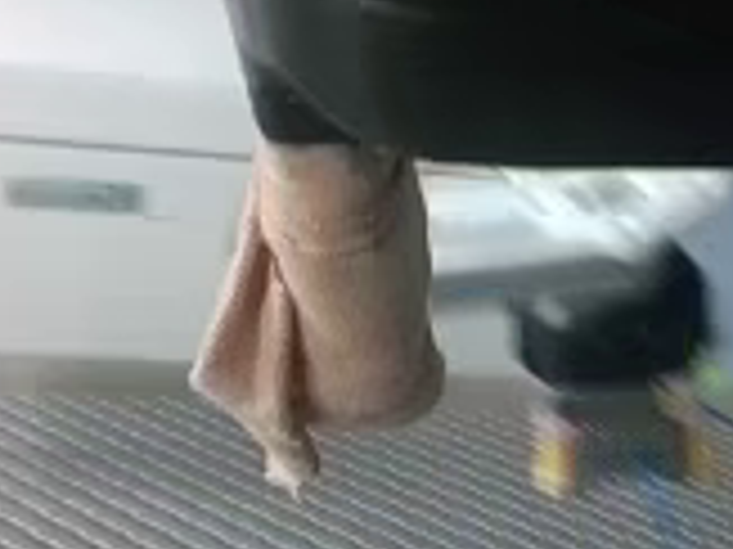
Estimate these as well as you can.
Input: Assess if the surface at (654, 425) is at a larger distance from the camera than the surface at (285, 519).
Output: no
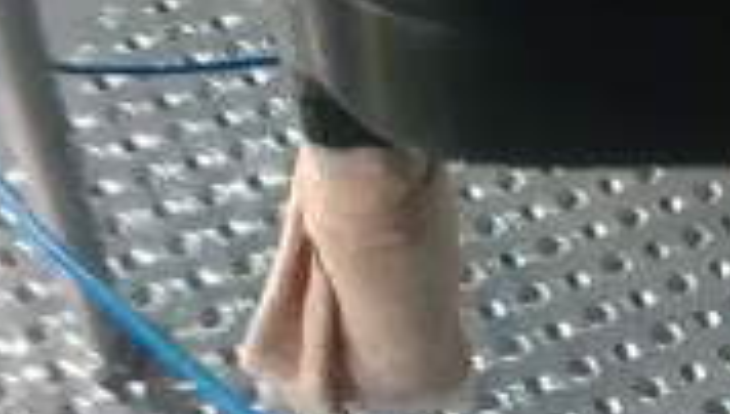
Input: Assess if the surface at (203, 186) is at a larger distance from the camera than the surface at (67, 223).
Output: yes
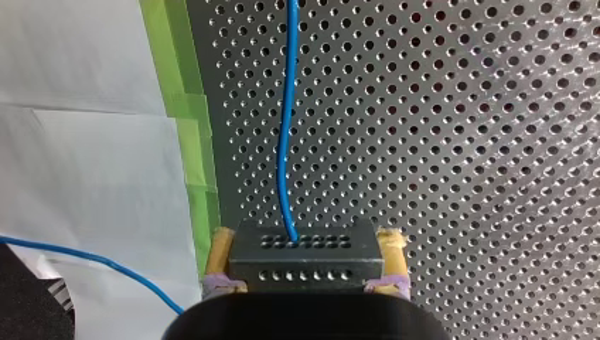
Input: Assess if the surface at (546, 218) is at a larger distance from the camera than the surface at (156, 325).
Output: no
